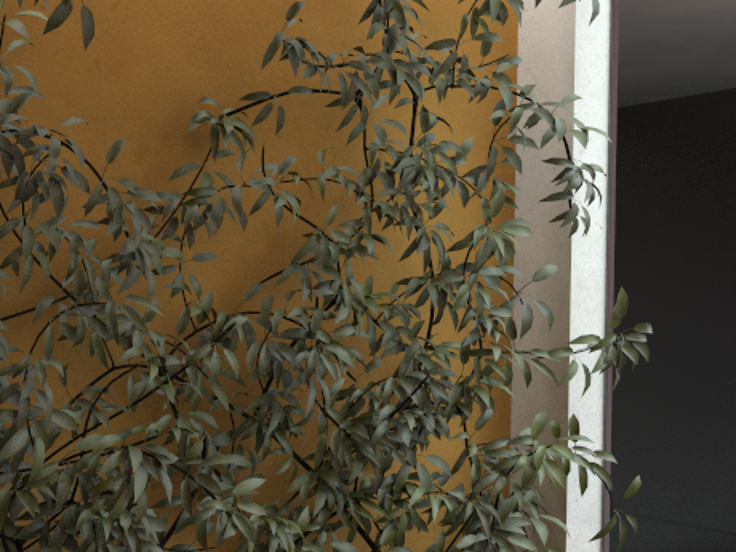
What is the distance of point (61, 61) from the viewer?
3215 millimetres

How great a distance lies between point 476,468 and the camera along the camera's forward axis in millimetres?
3427

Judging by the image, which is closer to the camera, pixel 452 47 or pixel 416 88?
pixel 416 88

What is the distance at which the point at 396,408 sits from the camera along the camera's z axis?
3.26 metres

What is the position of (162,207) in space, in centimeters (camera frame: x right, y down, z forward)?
(-45, -15, 317)

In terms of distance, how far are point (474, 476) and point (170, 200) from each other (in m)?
0.98

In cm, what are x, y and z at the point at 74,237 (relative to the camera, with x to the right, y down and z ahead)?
(-60, -8, 295)

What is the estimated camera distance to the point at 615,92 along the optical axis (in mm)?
3686

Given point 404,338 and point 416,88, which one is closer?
point 416,88

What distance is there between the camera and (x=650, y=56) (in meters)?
6.71

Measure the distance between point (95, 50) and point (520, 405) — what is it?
1.43 m

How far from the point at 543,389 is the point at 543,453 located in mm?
396

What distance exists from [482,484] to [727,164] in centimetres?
464

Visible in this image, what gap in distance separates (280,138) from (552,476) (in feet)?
3.44

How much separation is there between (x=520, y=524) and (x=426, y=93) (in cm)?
114

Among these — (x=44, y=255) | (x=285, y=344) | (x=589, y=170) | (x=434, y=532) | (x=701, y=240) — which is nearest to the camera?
(x=44, y=255)

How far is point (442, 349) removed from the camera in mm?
3413

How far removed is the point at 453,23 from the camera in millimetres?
3746

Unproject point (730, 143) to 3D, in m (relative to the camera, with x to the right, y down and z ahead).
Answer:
(1.95, -0.72, 7.55)

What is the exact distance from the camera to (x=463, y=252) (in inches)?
148

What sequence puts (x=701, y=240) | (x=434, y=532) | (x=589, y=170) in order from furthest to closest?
(x=701, y=240) > (x=434, y=532) > (x=589, y=170)

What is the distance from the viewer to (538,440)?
3.72 metres

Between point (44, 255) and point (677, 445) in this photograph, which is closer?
point (44, 255)
